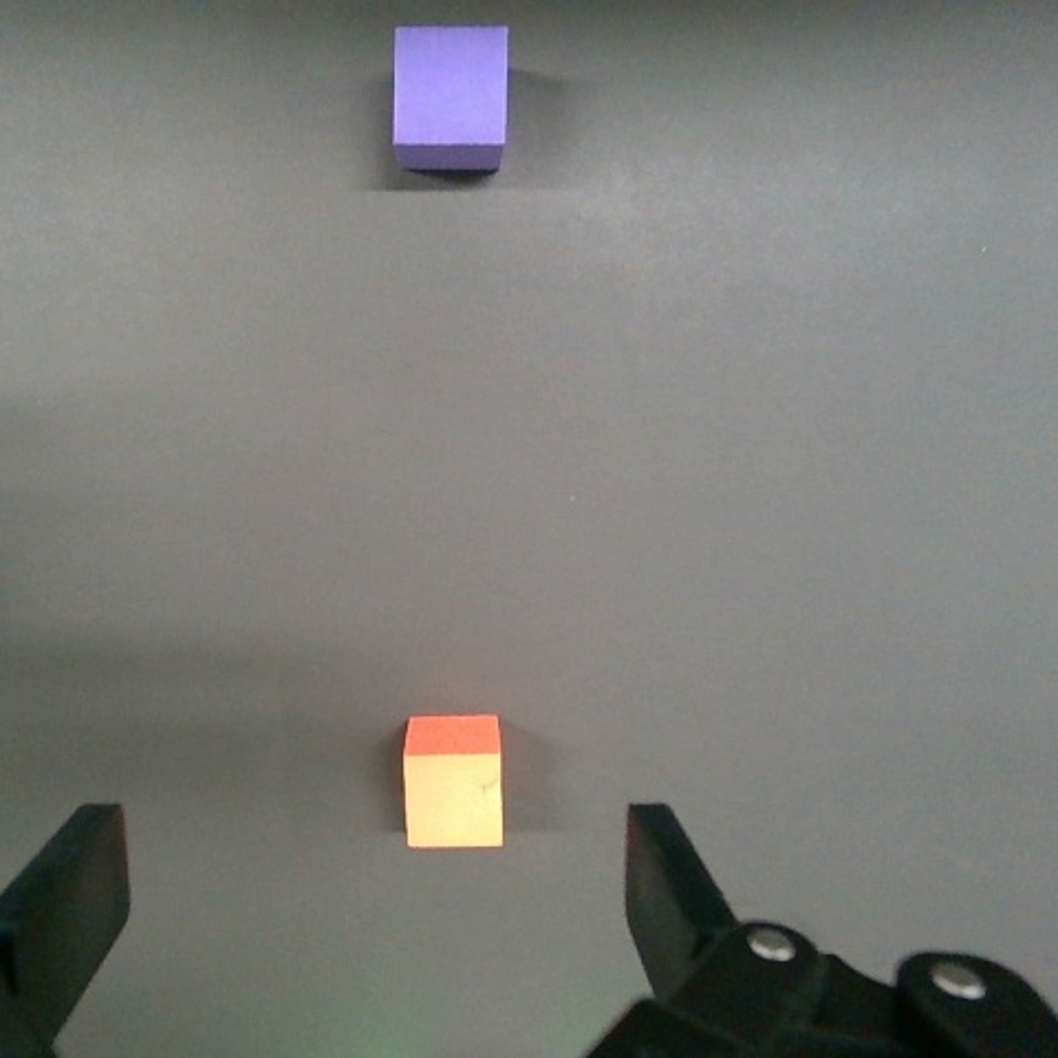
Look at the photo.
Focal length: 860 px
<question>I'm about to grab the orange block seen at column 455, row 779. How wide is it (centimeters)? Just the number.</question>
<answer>6.1</answer>
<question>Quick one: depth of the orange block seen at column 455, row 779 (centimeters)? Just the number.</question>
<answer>52.5</answer>
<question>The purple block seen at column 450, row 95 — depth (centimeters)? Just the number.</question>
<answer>45.4</answer>
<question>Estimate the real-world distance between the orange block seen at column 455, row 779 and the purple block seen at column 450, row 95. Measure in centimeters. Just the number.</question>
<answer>39.2</answer>
